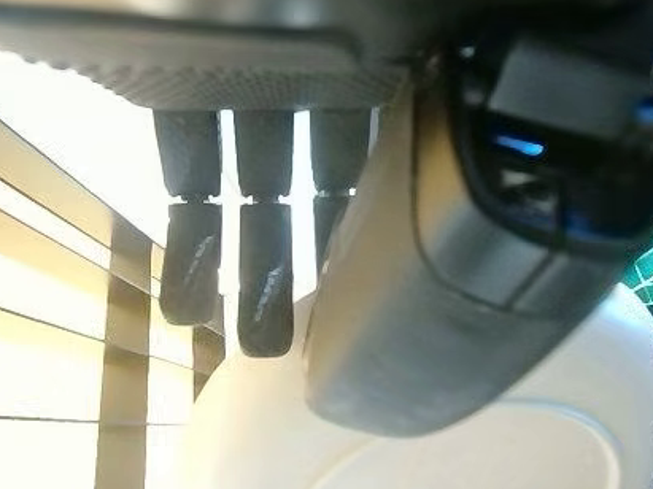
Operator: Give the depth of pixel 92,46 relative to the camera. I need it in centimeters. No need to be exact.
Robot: 6
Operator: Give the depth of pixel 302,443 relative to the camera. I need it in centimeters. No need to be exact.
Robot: 14
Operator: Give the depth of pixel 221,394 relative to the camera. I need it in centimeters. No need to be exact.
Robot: 14
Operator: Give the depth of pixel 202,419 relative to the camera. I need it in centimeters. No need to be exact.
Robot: 15
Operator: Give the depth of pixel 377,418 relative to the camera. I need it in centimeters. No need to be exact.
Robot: 10
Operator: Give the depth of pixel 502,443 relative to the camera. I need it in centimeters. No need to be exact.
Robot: 16
